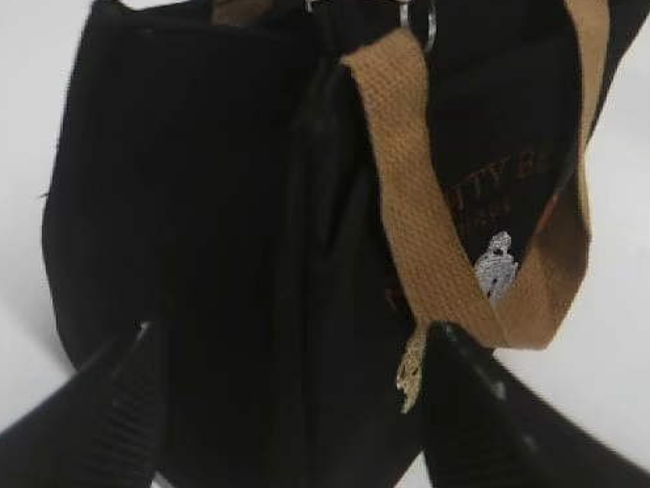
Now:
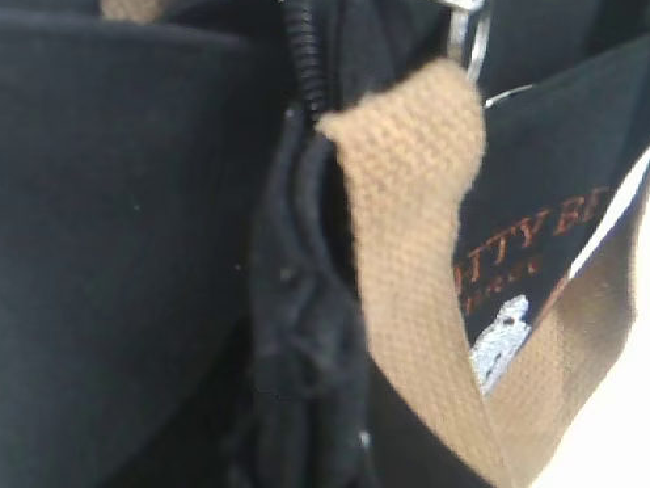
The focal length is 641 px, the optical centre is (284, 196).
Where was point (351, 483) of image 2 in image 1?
on the gripper
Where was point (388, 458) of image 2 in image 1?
on the gripper
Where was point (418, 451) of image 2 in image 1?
on the gripper
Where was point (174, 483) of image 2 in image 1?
on the gripper
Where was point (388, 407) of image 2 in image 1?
on the gripper
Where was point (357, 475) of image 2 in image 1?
on the gripper
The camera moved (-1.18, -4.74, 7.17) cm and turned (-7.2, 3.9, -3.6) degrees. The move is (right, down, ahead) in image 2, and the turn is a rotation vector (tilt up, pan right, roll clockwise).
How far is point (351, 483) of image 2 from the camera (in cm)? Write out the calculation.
In image 1: it moves with the camera, so can't triangulate
Depth ≈ 7.0 cm
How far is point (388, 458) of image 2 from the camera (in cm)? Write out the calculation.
In image 1: it moves with the camera, so can't triangulate
Depth ≈ 7.5 cm
